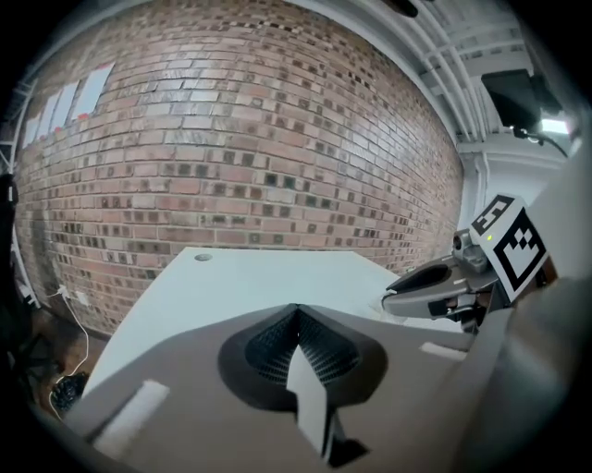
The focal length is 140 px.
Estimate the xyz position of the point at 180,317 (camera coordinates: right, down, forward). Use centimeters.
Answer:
(-19.7, 14.1, 18.0)

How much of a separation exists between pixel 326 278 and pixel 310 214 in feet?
0.985

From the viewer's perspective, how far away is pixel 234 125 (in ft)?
1.352

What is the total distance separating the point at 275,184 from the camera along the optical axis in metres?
0.526

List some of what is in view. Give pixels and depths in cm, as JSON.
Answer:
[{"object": "red brick wall", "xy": [231, 149], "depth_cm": 43.6}]

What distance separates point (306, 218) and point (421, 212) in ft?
3.744

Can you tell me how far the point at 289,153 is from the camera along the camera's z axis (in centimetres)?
51.3

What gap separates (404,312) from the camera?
120 mm

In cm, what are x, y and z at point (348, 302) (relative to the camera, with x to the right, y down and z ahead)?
(13.1, 16.4, 31.2)

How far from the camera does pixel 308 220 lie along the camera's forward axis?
2.024 feet

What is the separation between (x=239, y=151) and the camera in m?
0.447

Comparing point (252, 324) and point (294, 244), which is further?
point (294, 244)

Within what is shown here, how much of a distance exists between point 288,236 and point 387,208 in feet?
2.189

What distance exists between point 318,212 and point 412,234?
3.179ft

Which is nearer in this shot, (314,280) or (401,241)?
(314,280)

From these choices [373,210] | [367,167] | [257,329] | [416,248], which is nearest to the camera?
[257,329]

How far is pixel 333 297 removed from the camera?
329 millimetres

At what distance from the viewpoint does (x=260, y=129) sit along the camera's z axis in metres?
0.449
